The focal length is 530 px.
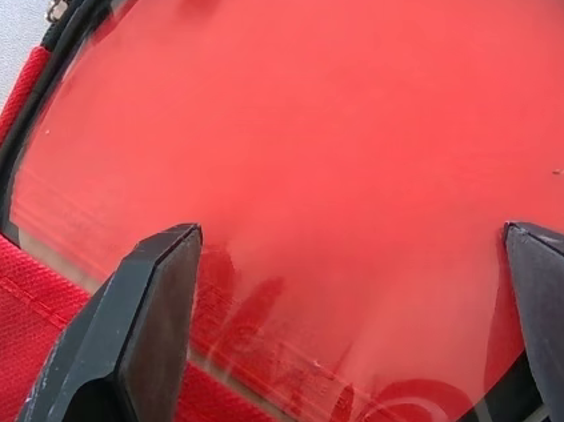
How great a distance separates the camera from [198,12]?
0.16 metres

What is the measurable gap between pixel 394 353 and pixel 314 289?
0.080ft

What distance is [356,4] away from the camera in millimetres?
156

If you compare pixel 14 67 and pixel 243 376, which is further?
pixel 14 67

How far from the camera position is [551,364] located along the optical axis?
9.6 centimetres

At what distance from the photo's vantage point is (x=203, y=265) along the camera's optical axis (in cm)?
13.8

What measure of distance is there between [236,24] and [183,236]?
76mm

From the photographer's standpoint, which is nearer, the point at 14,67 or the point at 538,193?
the point at 538,193

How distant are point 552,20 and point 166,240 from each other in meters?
0.12

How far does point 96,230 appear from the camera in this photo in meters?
0.15

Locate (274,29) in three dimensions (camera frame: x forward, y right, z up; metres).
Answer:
(0.157, -0.002, 0.054)

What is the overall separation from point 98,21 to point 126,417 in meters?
0.13

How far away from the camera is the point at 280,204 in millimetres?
139

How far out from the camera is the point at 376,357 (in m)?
0.12

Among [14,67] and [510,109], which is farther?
[14,67]

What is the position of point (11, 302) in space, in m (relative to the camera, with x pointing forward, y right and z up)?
(0.139, -0.070, -0.024)

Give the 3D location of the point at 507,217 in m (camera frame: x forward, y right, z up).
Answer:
(0.128, 0.056, -0.002)

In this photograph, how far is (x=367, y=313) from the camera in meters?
0.13

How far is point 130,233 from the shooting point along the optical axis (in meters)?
0.14

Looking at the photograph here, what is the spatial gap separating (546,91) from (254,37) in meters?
0.08
